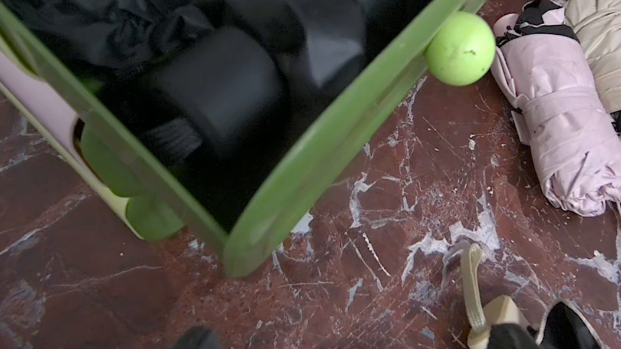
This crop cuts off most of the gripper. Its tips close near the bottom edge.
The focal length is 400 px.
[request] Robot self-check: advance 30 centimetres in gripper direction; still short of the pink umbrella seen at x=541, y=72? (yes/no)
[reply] no
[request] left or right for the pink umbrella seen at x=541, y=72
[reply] The answer is right.
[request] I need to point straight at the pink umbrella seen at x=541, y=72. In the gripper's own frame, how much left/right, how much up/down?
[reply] Move 15.5 centimetres right and 2.5 centimetres down.
